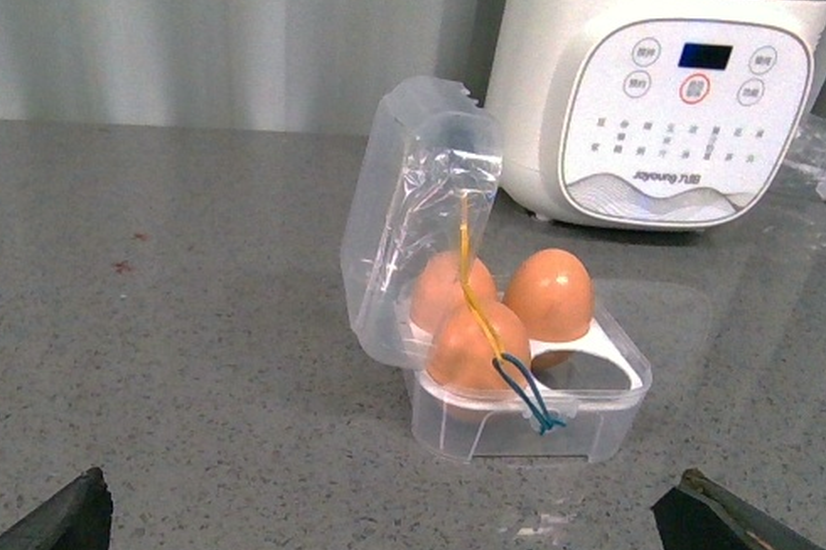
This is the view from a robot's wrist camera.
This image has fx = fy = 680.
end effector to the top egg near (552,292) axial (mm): 192
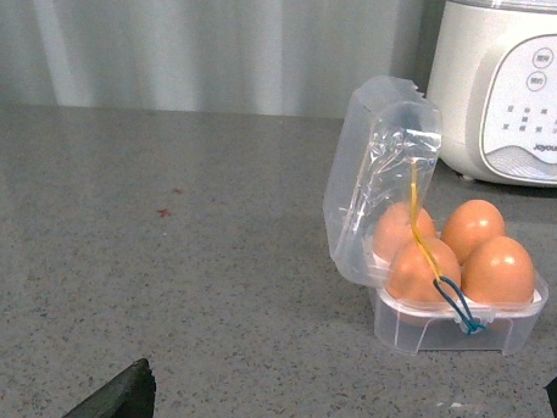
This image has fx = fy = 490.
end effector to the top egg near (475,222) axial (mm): 199
